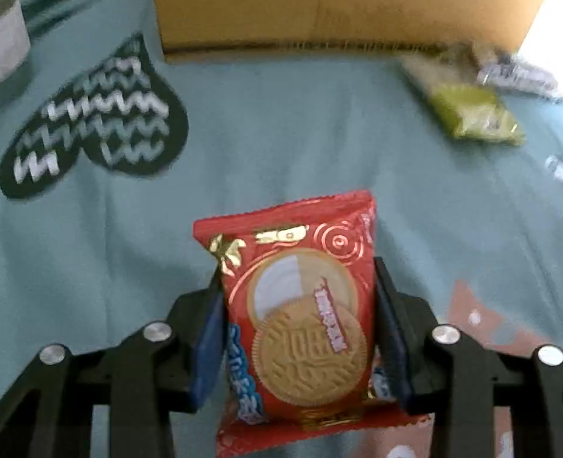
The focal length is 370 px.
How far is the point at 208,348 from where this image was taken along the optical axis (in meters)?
0.086

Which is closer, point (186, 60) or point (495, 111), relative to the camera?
point (495, 111)

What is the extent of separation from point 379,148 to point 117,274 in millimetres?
174

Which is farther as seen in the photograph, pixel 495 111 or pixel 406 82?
pixel 406 82

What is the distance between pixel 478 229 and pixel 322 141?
112 millimetres

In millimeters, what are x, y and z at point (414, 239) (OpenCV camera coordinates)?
(73, 7, 193)

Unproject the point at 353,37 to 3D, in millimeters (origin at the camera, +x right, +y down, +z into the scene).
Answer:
(55, -146, 249)

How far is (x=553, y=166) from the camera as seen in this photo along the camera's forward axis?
0.224 m

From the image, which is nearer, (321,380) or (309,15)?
(321,380)

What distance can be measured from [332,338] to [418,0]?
0.248 metres

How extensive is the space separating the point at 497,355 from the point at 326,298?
49 mm

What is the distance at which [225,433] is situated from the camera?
10.4 centimetres

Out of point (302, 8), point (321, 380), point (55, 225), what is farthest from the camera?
point (302, 8)

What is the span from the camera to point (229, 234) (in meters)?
0.113

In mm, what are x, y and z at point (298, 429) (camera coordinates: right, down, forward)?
(4, 62, 100)

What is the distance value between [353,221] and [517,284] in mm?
137

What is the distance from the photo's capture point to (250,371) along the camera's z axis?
0.098 meters

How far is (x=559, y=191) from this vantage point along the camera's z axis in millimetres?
214

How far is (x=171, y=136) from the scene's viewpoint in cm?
22.2

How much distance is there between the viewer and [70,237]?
185mm

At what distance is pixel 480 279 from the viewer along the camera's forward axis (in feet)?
0.597

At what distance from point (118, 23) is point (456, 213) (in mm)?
327

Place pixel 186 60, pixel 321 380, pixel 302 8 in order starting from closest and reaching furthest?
1. pixel 321 380
2. pixel 302 8
3. pixel 186 60
